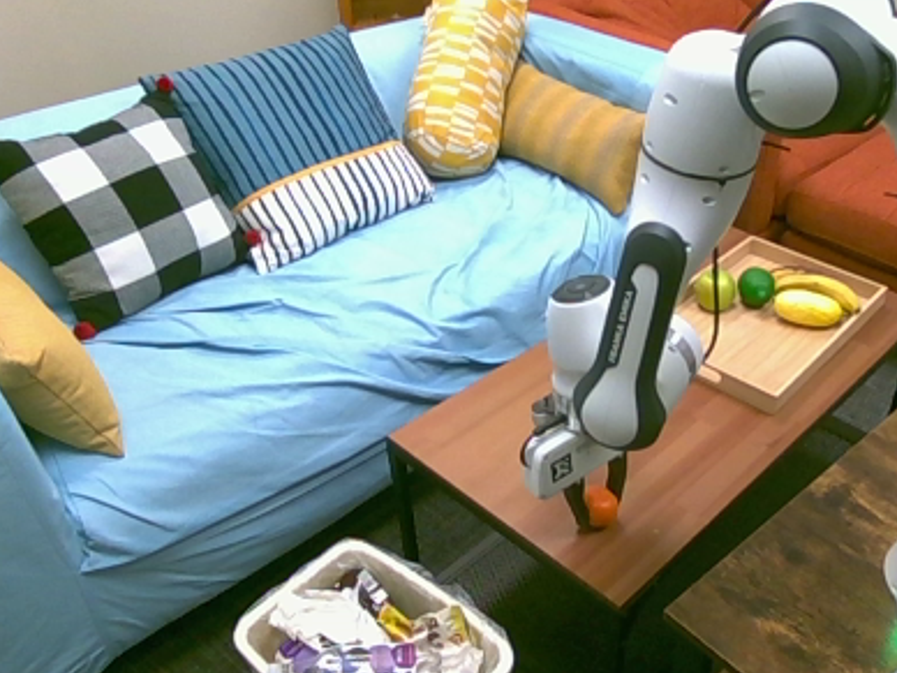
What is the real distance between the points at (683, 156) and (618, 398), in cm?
25.1
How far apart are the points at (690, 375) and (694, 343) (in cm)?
4.5
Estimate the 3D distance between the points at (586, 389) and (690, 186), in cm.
29.5
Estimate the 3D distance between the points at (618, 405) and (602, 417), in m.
0.027
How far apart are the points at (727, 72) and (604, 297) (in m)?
0.293
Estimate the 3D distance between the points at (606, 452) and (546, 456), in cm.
9.9
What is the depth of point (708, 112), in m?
0.815
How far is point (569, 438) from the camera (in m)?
1.081
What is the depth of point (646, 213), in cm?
87.2
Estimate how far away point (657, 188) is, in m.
0.865
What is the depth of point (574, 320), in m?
0.999
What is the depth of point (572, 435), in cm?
108.2
